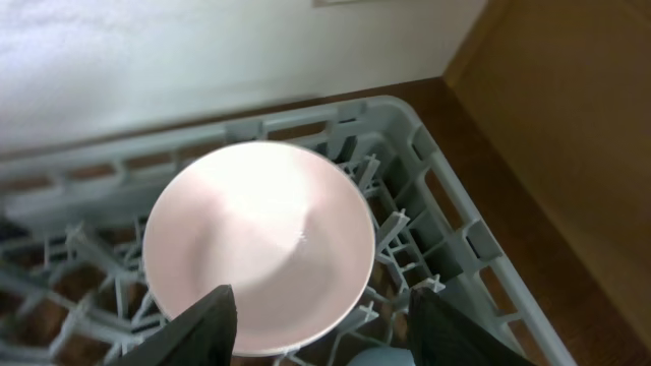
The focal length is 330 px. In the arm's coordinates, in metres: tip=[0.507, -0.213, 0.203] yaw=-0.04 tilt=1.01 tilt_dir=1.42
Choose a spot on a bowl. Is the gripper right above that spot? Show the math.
Bowl: at (260, 224)
Going straight down, the gripper lands at: (291, 342)
Gap right in the image ~ -0.023 m
Gap up in the image ~ 0.074 m
Image right, in the arm's axes = (cos(yaw), sin(yaw)) = (cos(-0.04), sin(-0.04)) = (0.999, -0.040)
Image up, in the arm's axes = (-sin(yaw), cos(yaw)) = (0.040, 0.999)
Move = gap right * image right + gap up * image up = -0.023 * (0.999, -0.040) + 0.074 * (0.040, 0.999) = (-0.020, 0.075) m
New position = tip + move = (0.507, -0.213) + (-0.020, 0.075) = (0.487, -0.138) m
Distance to move = sqrt((-0.020)**2 + 0.075**2) = 0.078 m
Lined up (within 0.02 m)? 0.078 >= 0.02, so no
